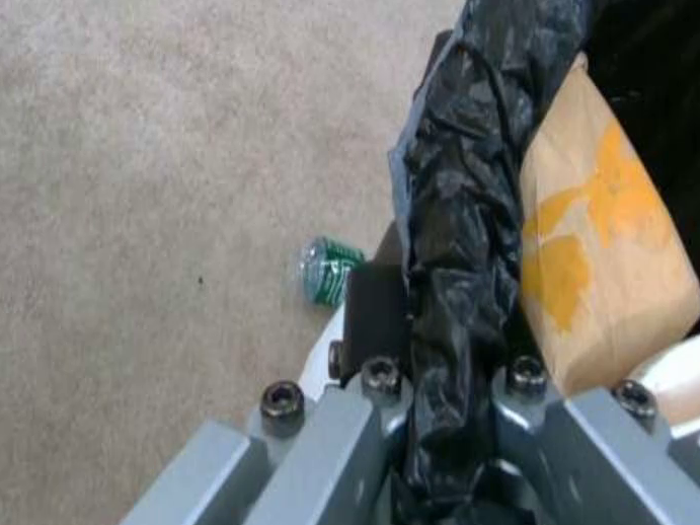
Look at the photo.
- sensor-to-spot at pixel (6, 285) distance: 48.0 centimeters
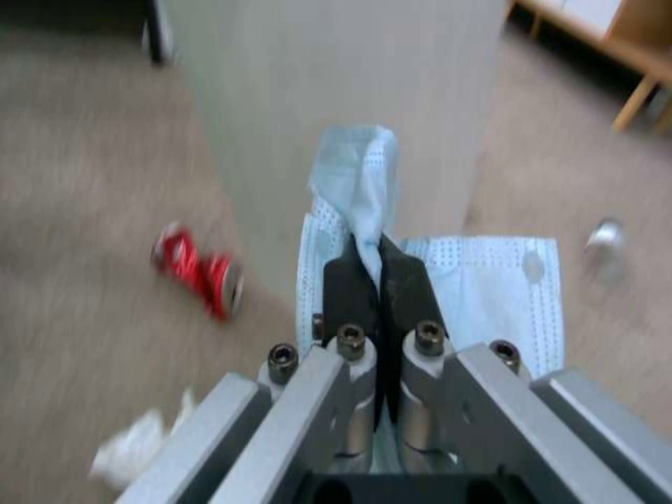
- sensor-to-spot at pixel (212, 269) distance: 42.7 centimeters
